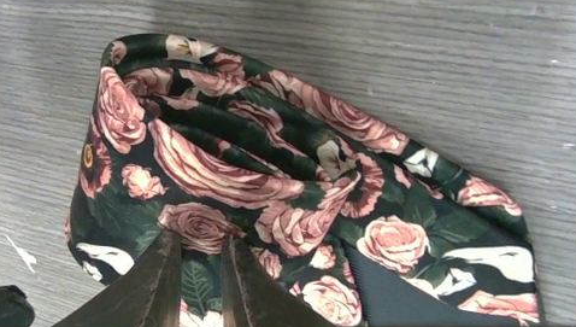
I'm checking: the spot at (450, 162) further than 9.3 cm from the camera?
Yes

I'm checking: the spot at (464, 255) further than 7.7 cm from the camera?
Yes

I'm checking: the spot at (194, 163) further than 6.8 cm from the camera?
Yes

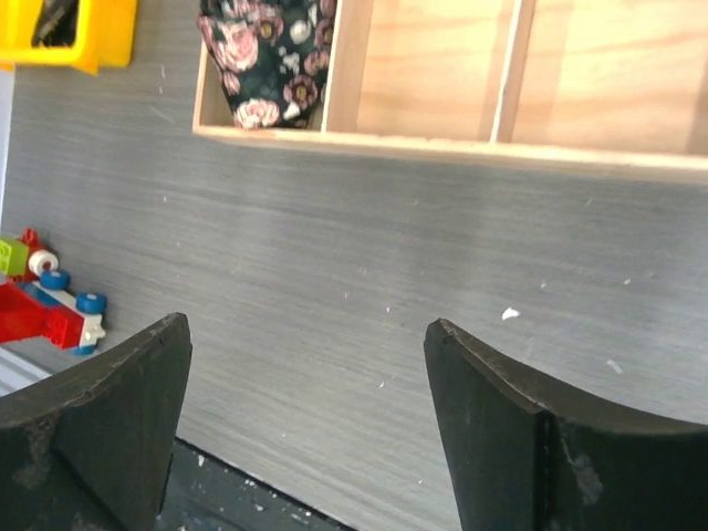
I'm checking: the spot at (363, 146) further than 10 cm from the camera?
Yes

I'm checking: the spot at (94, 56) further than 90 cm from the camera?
No

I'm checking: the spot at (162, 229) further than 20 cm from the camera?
Yes

